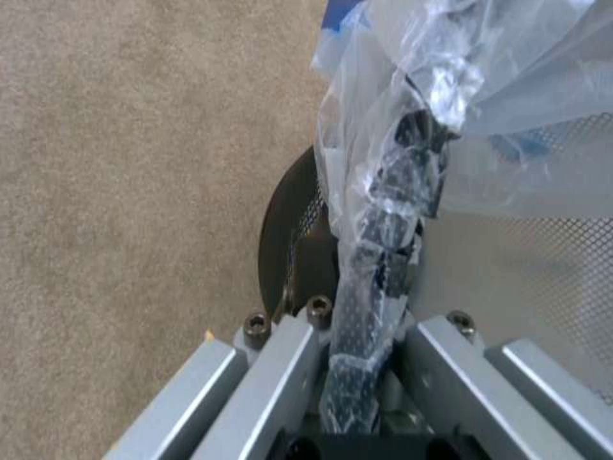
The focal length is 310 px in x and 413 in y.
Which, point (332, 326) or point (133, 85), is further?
point (133, 85)

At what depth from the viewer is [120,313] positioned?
350 millimetres

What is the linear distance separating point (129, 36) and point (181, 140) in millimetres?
118

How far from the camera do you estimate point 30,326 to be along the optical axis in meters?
0.333

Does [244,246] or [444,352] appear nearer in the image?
[444,352]

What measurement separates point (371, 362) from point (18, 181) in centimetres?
43.1

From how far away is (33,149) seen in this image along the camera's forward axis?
1.138 feet

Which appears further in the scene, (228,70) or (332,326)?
(228,70)

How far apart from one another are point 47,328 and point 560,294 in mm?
478

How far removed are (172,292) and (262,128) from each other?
186 mm

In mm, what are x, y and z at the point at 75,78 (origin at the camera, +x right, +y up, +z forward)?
(-275, 137, 362)

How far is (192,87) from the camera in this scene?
386 millimetres

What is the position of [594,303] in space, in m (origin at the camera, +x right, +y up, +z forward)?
(0.183, -0.034, 0.195)

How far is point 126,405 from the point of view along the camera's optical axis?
0.343m

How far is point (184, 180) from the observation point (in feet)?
1.229

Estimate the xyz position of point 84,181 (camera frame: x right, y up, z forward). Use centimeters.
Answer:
(-25.8, 4.4, 35.4)

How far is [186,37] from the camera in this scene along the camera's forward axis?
392mm

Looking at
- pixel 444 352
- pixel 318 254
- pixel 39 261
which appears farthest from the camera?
pixel 39 261

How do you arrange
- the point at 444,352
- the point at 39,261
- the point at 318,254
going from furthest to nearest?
the point at 39,261, the point at 318,254, the point at 444,352

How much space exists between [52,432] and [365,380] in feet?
1.305

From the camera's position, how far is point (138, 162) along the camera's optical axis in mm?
367

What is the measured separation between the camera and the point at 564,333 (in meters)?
0.207

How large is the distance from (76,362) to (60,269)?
3.15 inches
